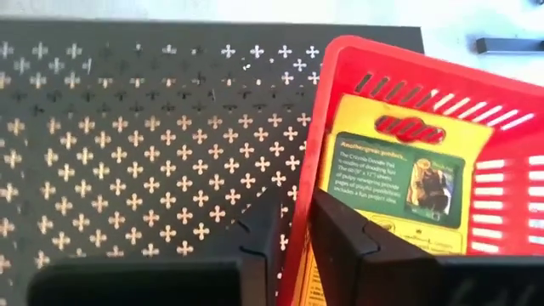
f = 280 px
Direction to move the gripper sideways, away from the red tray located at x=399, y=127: left.
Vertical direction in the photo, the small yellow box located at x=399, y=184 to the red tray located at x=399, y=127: up.
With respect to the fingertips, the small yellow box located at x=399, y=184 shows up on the right side of the frame.
